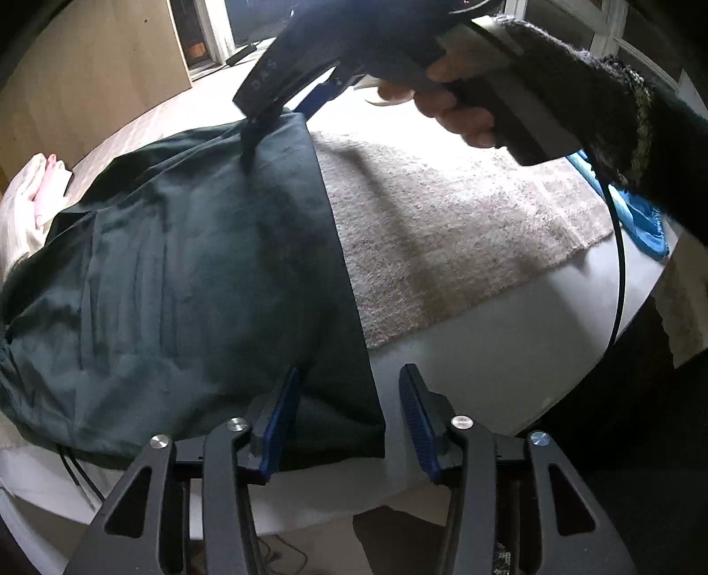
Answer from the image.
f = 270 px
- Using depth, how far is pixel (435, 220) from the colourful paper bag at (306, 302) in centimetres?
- not visible
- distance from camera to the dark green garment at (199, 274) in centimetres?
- ~14.9 centimetres
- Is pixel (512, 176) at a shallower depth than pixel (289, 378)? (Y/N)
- N
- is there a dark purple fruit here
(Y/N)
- N
